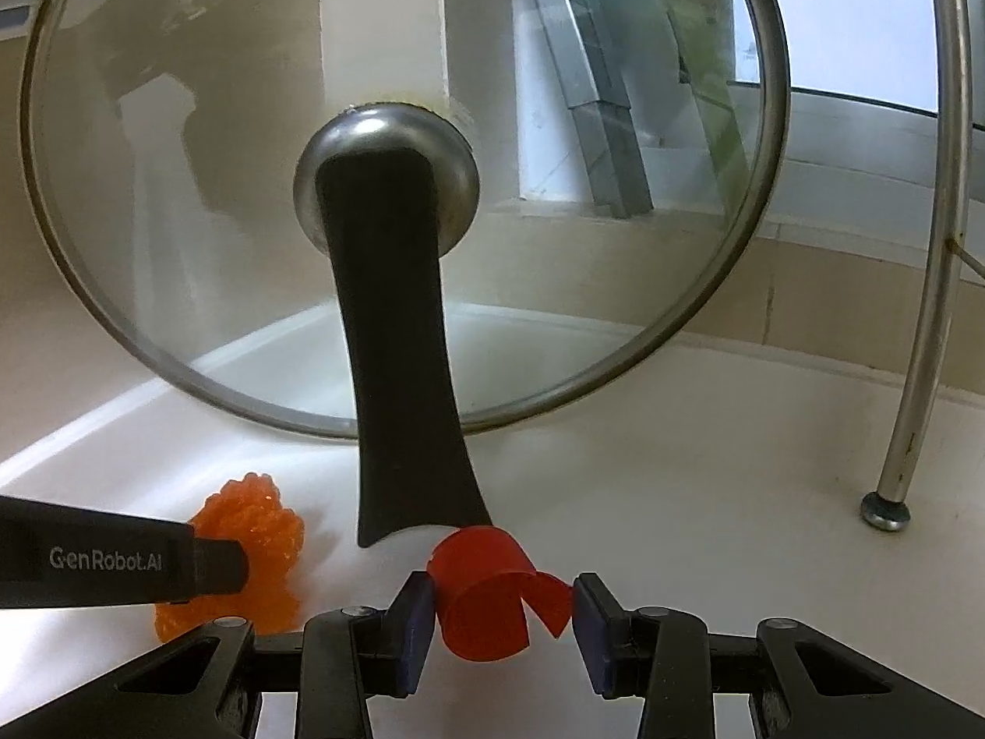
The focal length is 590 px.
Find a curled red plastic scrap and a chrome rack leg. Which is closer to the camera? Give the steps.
Curled red plastic scrap: pixel (486, 598), depth ≈ 13.6 cm
Chrome rack leg: pixel (911, 391), depth ≈ 21.0 cm
Compare the depths: 13.6 < 21.0
Closer: curled red plastic scrap
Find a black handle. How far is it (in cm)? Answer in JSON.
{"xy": [404, 376], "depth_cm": 20.2}
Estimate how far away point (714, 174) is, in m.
0.274
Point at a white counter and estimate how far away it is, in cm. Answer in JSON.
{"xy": [700, 469], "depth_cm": 28.8}
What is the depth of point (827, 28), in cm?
30.0
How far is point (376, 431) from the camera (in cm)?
21.6
